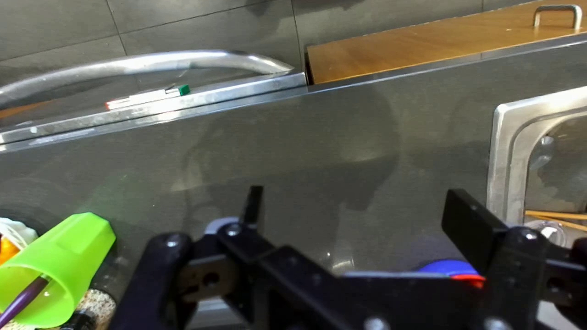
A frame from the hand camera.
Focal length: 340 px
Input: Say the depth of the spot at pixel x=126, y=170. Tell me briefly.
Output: The camera is separated from the spot at pixel x=126, y=170 by 17.2 inches.
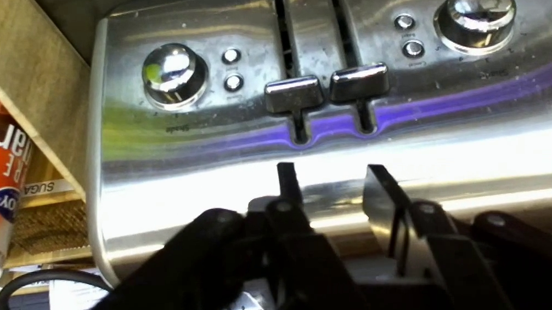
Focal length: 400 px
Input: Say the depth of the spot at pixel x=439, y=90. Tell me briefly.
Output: The camera is separated from the spot at pixel x=439, y=90 by 8.2 inches.
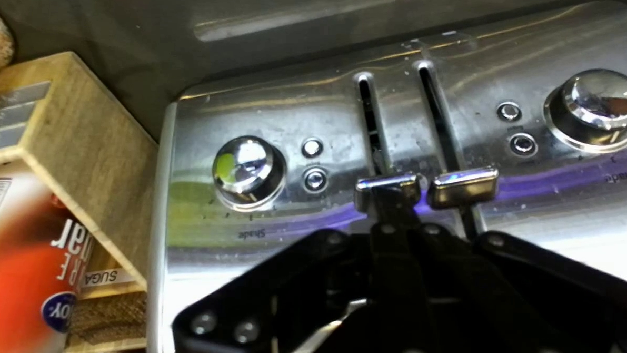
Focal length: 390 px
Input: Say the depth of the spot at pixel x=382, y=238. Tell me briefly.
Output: The camera is separated from the spot at pixel x=382, y=238 by 4.8 inches.
